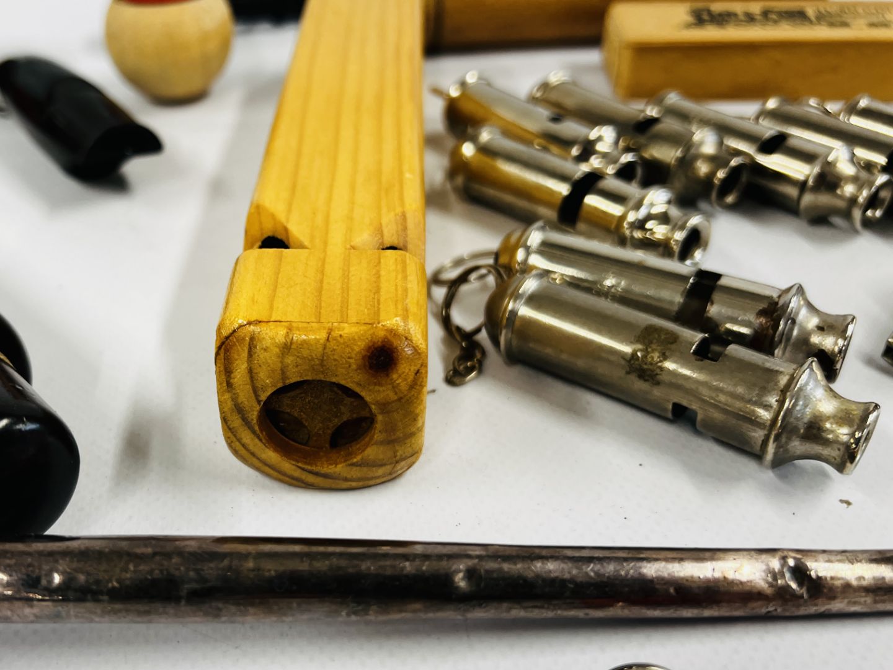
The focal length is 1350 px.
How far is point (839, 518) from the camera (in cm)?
23.7
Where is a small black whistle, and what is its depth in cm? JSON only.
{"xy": [68, 118], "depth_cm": 33.8}
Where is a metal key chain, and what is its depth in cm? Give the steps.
Pixel: (456, 332)
Endpoints: (461, 385), (464, 254)
Apparent span = sqrt((464 - 461)^2 + (385 - 254)^2) = 131 px
Physical span: about 2.7 cm
Depth = focal length * physical span / apparent span = 1350 * 2.7 / 131 = 27.8 cm
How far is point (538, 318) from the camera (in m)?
0.26
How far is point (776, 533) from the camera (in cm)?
23.4
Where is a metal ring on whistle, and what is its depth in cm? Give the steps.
Pixel: (461, 263)
Endpoints: (430, 278), (495, 255)
Apparent span = sqrt((495 - 430)^2 + (278 - 255)^2) = 69 px
Physical span: about 1.5 cm
Depth = focal length * physical span / apparent span = 1350 * 1.5 / 69 = 29.3 cm
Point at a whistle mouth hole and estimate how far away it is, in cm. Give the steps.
Pixel: (317, 424)
Endpoints: (257, 417), (375, 428)
Apparent span = sqrt((375 - 257)^2 + (428 - 417)^2) = 119 px
Physical span: about 2.1 cm
Depth = focal length * physical span / apparent span = 1350 * 2.1 / 119 = 23.8 cm
